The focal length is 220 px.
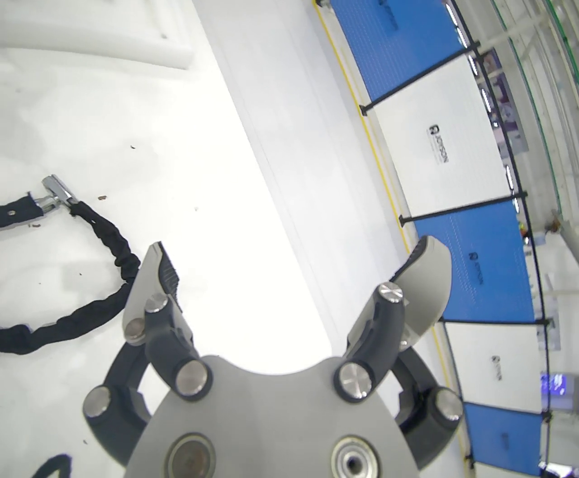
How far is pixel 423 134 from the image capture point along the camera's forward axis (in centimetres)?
220.9

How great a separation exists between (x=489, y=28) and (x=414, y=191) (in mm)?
1626

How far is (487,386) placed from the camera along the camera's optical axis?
8.492 feet

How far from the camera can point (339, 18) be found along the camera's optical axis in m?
2.33

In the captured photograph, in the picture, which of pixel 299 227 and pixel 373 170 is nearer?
pixel 299 227

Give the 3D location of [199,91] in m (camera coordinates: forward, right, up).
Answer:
(0.431, -0.161, 0.285)

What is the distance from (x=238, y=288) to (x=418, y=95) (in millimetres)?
2747

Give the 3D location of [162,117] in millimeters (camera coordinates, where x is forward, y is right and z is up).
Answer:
(374, -205, 202)

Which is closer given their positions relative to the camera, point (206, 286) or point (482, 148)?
point (206, 286)

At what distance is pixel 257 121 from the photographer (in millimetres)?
1398

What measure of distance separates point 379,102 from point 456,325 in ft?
9.78

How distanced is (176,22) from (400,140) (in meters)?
2.65

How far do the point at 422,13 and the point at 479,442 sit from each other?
5682 millimetres

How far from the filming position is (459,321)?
262.6 centimetres

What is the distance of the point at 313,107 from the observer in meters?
1.85

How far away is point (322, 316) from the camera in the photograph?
1481 mm

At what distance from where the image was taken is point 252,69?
1453 mm

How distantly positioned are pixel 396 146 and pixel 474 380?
3354 mm

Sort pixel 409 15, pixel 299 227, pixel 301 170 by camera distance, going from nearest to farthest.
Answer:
1. pixel 299 227
2. pixel 301 170
3. pixel 409 15

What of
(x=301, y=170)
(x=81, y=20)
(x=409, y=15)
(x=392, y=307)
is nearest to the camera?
(x=392, y=307)

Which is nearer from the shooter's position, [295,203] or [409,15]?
[295,203]

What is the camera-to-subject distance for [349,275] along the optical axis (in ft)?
5.79

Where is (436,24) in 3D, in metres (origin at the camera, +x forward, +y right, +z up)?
(1.786, 1.493, 1.939)
